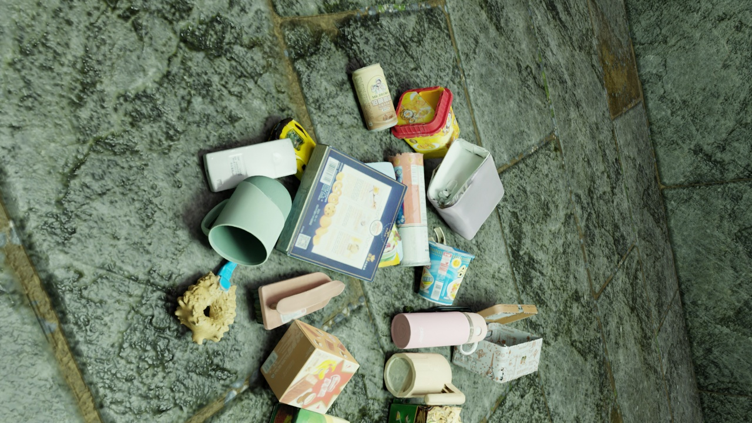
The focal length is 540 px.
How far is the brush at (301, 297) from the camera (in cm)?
82.2
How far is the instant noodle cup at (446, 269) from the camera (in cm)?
107.5
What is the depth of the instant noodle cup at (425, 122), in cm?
108.7
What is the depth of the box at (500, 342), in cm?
117.8
